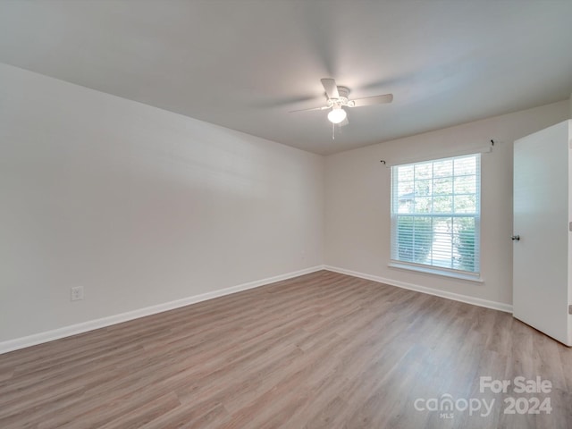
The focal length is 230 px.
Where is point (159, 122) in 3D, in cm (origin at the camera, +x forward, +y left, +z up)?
(292, 160, 116)

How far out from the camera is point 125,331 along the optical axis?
244 centimetres

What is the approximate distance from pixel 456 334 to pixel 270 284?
8.68 ft

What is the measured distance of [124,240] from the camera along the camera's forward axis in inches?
105

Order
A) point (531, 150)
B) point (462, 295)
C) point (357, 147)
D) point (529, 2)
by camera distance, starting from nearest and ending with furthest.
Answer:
point (529, 2), point (531, 150), point (462, 295), point (357, 147)

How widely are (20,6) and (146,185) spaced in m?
1.66

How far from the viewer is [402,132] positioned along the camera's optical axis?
12.1ft

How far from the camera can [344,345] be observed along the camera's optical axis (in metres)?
2.21

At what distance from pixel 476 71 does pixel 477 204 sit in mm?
1889

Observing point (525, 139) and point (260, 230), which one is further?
point (260, 230)

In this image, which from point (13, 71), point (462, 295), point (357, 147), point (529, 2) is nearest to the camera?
point (529, 2)

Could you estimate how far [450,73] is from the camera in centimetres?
211

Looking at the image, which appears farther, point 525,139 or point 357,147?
point 357,147

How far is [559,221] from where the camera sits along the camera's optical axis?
7.49ft

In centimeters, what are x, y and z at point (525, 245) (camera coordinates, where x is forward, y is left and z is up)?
(264, -273, -35)

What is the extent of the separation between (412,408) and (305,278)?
302 cm

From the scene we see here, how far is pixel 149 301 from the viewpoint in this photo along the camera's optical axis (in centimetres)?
284

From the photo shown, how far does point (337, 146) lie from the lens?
4.46 metres

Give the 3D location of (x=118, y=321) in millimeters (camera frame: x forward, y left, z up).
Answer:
(2605, 1891, -1205)

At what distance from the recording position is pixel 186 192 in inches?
124

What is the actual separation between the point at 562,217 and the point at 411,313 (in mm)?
1781

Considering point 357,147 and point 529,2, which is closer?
point 529,2

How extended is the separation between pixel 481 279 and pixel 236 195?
3.71 m
